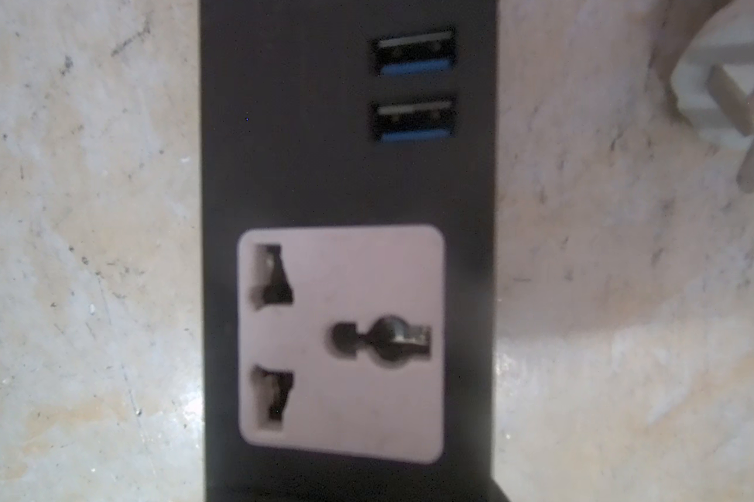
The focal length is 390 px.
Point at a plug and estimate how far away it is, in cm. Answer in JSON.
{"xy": [340, 291], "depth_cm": 6.3}
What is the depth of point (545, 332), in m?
0.126
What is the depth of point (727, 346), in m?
0.120
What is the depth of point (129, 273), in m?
0.138
